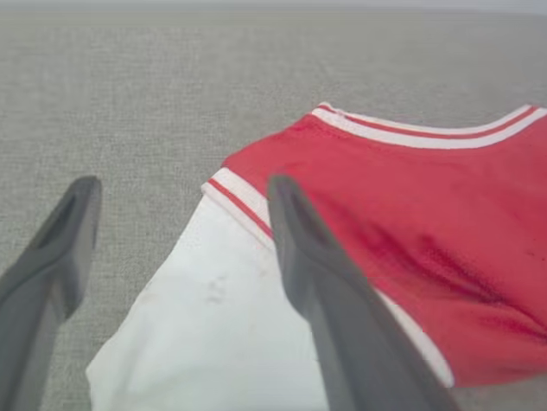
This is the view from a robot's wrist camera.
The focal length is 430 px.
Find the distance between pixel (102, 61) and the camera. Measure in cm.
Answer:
29.7
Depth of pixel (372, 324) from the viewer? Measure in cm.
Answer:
7.3
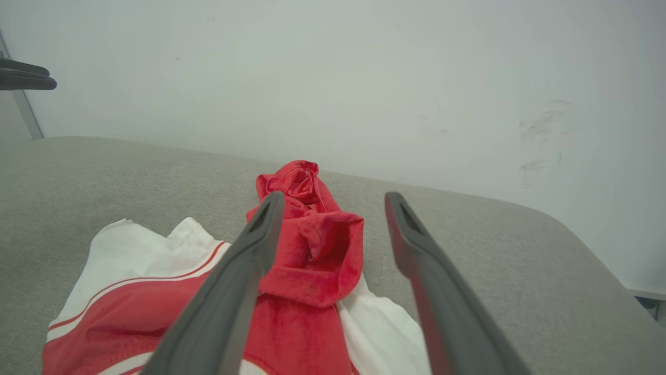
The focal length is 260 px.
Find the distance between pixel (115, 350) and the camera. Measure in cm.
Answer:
16.7
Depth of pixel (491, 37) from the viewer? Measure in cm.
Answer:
48.1
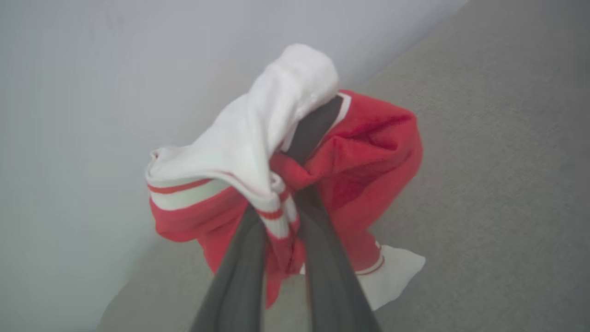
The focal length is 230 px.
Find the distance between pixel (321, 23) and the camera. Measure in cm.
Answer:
40.5
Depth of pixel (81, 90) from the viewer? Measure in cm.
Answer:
31.6
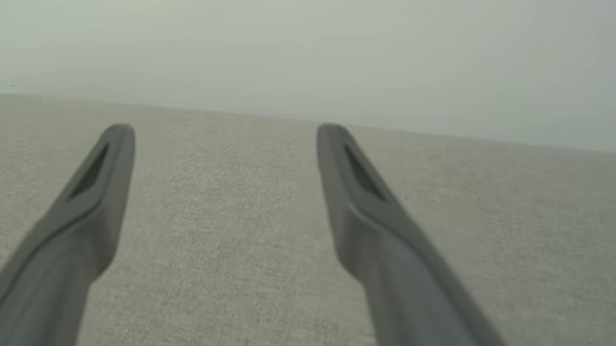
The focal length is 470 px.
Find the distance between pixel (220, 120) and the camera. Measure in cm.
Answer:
48.3
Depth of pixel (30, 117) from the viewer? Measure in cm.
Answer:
48.7
